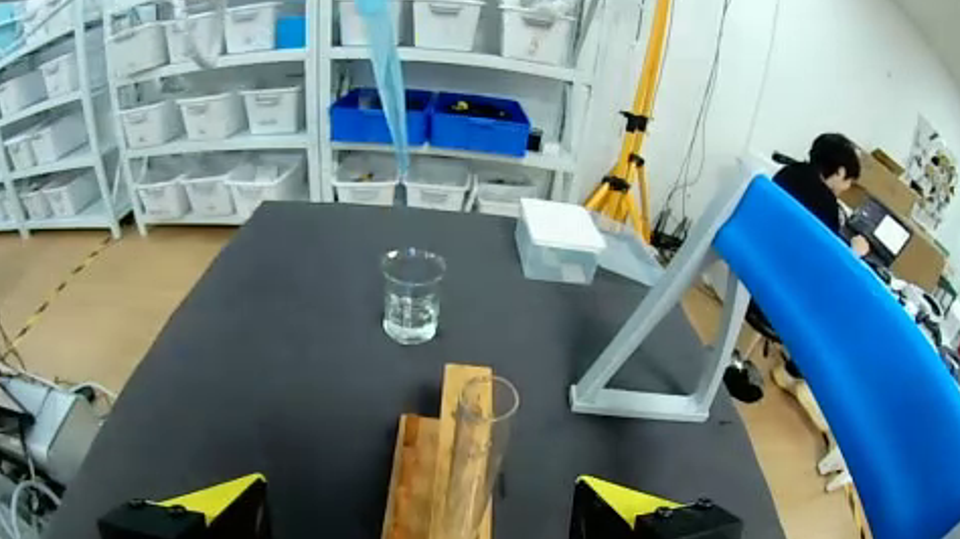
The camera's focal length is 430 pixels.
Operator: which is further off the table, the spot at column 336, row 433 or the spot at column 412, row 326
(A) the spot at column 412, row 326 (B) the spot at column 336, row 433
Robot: A
